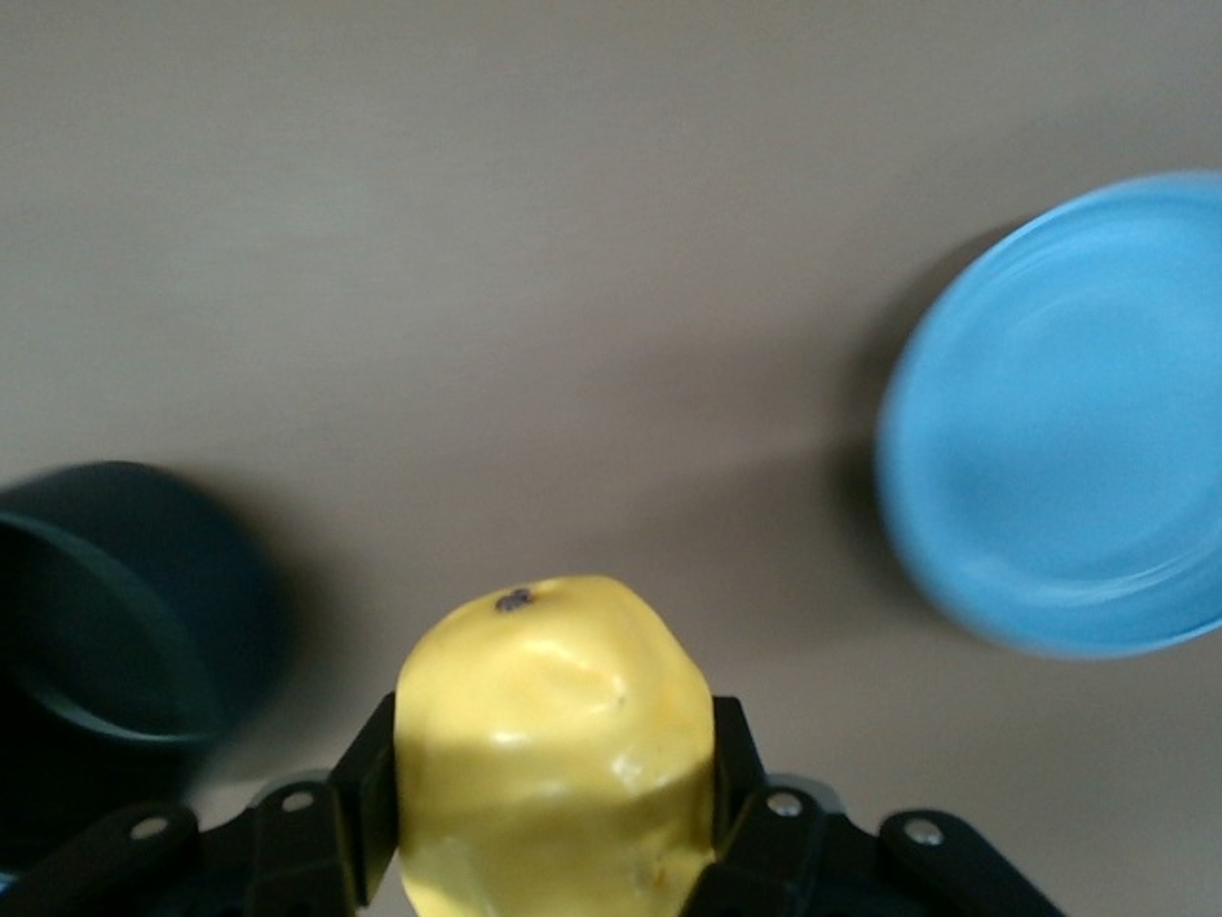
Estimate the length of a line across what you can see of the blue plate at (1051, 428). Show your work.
Real size ≈ 18.9 cm
Edge pixels: (1049, 213), (1049, 652)
Size in pixels = 652 - 213 = 439 px
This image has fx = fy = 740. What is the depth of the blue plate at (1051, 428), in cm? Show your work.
Depth = focal length · real size / size in pixels = 740 · 18.9 / 439 = 31.9 cm
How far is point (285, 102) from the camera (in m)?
0.308
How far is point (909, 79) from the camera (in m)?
0.294
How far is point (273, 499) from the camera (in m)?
0.353
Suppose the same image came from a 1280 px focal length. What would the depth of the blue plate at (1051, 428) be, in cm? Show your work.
Depth = focal length · real size / size in pixels = 1280 · 18.9 / 439 = 55.1 cm
